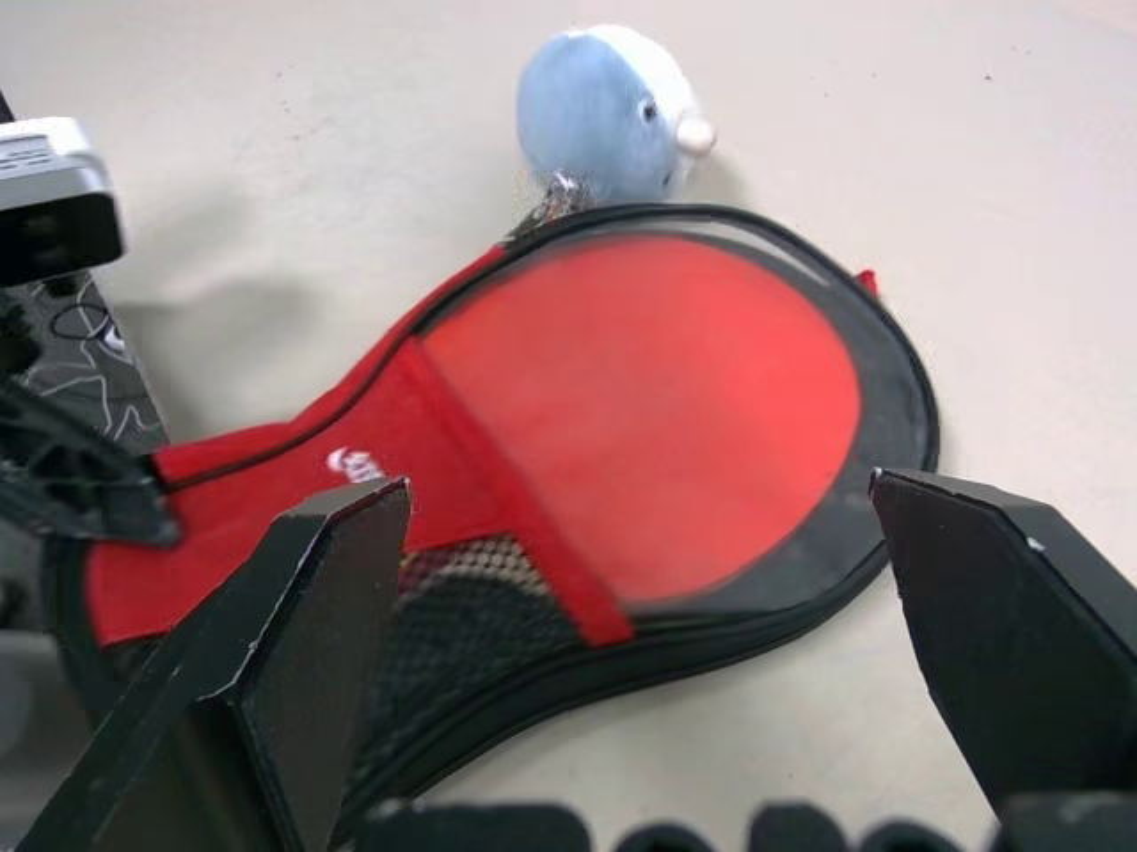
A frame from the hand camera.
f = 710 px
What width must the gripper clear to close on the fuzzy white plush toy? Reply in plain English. roughly 7.0 centimetres
